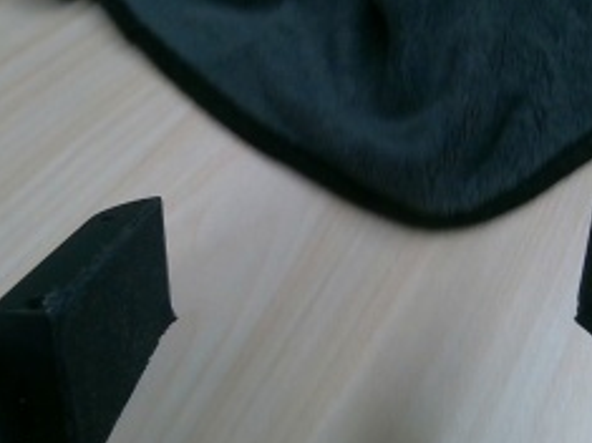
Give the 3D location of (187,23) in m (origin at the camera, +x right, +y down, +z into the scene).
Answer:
(-0.046, -0.084, 0.230)

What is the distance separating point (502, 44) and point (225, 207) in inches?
4.89

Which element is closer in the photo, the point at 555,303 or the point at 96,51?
the point at 555,303

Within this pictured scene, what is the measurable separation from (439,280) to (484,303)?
0.051 ft

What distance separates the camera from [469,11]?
197mm

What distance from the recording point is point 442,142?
0.189 m

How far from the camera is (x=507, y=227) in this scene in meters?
0.184

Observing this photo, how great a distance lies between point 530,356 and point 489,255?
3.4cm

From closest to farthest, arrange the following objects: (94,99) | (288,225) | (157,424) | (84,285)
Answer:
1. (84,285)
2. (157,424)
3. (288,225)
4. (94,99)

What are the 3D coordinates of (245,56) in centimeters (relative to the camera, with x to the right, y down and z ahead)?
(-2.0, -6.7, 22.0)

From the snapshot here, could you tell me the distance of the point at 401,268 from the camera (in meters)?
0.176

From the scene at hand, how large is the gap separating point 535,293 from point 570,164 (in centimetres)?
5.4

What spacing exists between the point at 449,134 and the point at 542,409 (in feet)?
0.305

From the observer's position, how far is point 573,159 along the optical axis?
7.63 inches

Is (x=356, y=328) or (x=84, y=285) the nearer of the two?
(x=84, y=285)

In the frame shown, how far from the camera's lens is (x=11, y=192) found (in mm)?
194

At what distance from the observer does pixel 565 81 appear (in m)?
0.214

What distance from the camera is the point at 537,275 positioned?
0.175 metres

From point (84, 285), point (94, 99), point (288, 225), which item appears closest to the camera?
point (84, 285)

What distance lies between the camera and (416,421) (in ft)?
0.503

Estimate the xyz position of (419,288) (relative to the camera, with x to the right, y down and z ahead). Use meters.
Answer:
(0.039, 0.021, 0.173)

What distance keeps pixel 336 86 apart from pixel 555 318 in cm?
11.4

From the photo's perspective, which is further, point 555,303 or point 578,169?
point 578,169
